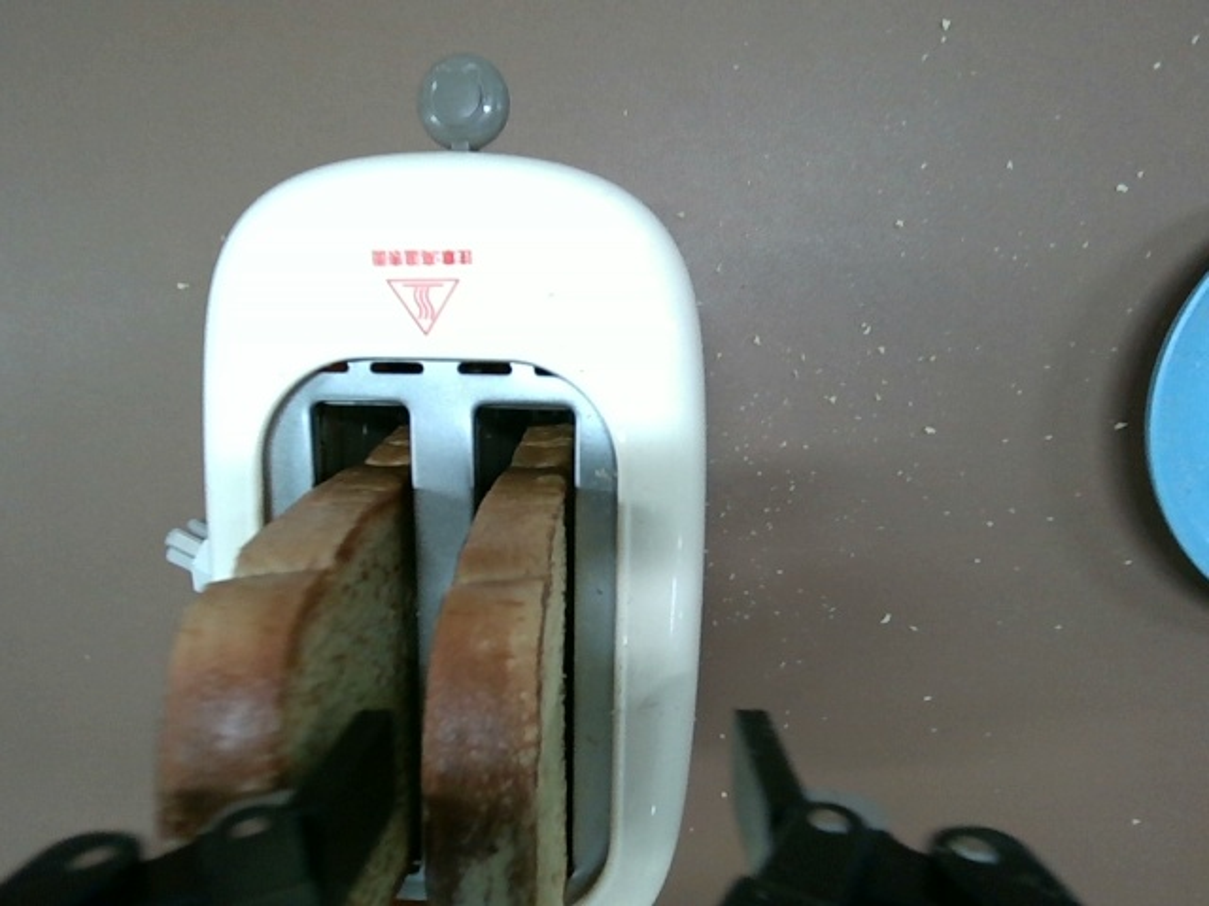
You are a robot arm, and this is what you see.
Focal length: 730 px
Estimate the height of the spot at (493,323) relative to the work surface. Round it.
16 cm

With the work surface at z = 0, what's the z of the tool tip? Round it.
18 cm

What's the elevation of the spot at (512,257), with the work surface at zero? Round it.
16 cm

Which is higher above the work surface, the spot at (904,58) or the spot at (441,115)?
The spot at (441,115)

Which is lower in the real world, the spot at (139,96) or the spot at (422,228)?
The spot at (139,96)

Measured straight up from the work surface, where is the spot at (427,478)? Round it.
16 cm

